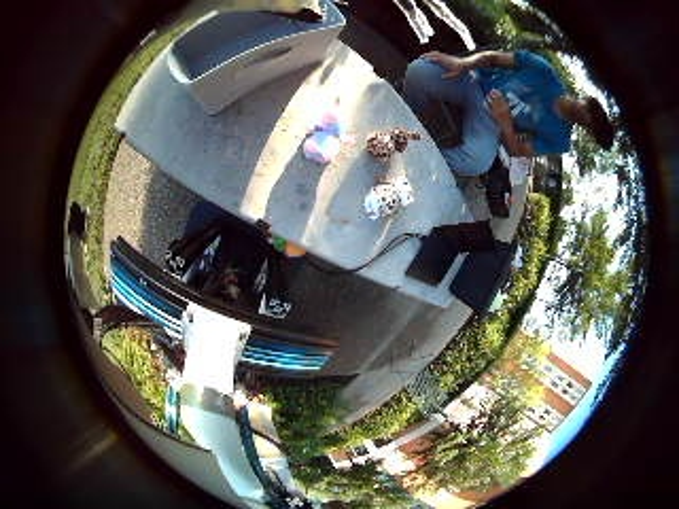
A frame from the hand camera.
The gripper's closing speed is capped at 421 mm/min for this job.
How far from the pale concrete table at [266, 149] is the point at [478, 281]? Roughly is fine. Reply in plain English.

It comes to 1171 millimeters.

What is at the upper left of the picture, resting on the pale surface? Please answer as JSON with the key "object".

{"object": "grey open bin"}

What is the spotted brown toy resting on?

The pale table.

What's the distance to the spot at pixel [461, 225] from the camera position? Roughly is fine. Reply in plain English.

It's roughly 565 millimeters from the lens.

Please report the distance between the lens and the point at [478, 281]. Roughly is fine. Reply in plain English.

The camera is 789 millimeters from the point at [478, 281].

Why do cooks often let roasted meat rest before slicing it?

Resting helps the meat hold on to more of its juices when it is cut.

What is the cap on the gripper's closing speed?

The closing speed is capped at 421 mm/min.

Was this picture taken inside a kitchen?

No, it's outdoors.

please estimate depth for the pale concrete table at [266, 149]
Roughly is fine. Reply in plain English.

Somewhere near 328 millimeters.

